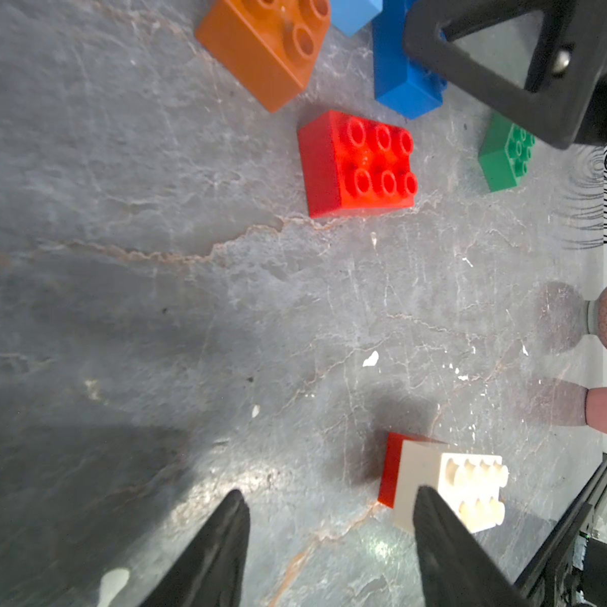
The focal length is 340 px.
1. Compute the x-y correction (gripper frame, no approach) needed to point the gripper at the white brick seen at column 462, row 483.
Right 5.5 centimeters, down 3.6 centimeters
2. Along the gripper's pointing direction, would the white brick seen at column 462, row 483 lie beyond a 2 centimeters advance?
Yes
